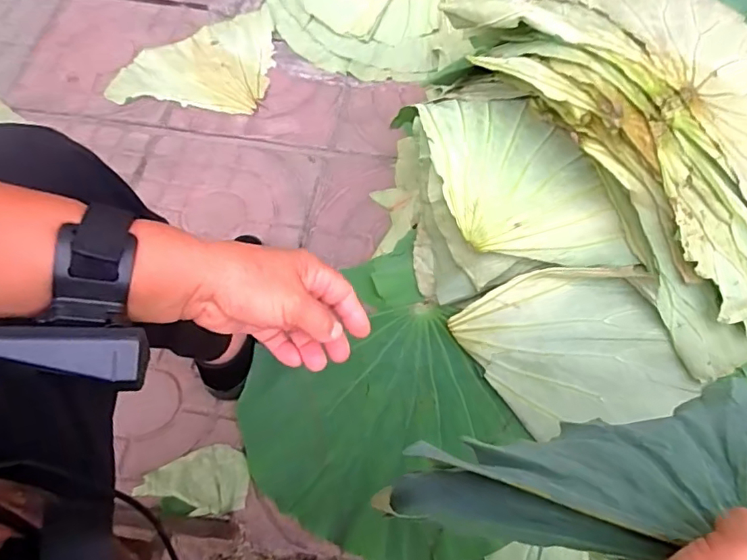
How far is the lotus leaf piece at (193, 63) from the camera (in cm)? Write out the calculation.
Opposite edges: (107, 99), (273, 38)
Physical size: about 33.2 cm
Size in pixels = sqrt((273 - 107)^2 + (99 - 38)^2) = 177 px
Focal length: about 520 px
Distance = focal length * physical size / size in pixels = 520 * 33.2 / 177 = 97.5 cm
